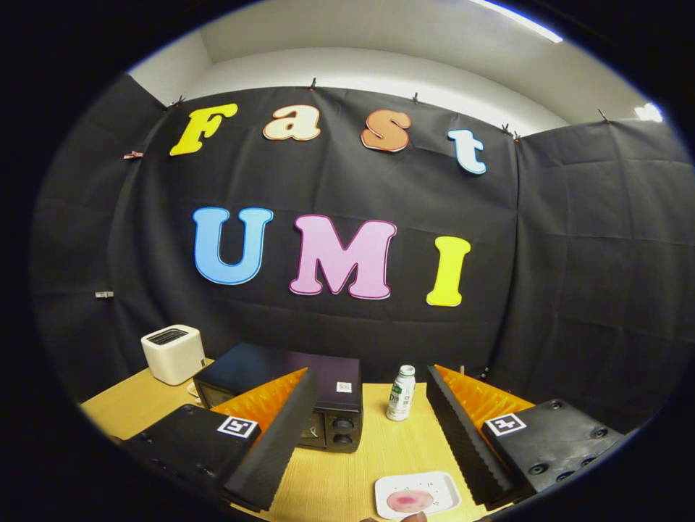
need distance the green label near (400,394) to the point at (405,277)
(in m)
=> Best guess: 0.492 metres.
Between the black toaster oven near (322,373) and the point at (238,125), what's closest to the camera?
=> That would be the black toaster oven near (322,373).
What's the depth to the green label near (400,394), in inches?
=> Looks like 18.9 inches.
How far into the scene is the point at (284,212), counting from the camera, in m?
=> The camera is 0.823 metres from the point at (284,212).
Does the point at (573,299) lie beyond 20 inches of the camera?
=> yes
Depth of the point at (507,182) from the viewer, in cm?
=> Looks like 90.7 centimetres.
